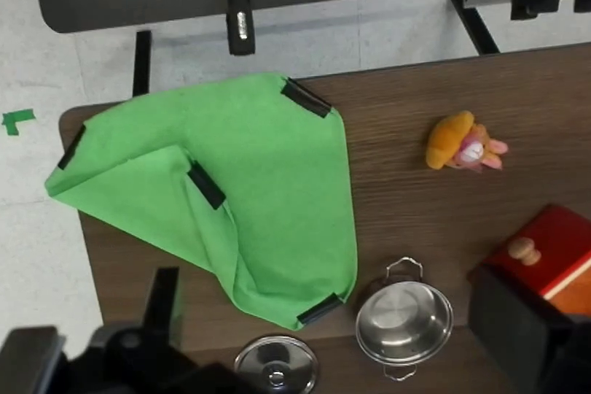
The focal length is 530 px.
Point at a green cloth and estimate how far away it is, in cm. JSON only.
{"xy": [275, 174], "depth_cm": 51.4}
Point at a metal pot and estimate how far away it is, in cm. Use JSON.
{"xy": [404, 324], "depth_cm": 57.4}
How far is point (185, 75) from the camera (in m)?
1.158
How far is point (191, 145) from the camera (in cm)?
51.1
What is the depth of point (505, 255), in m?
0.520
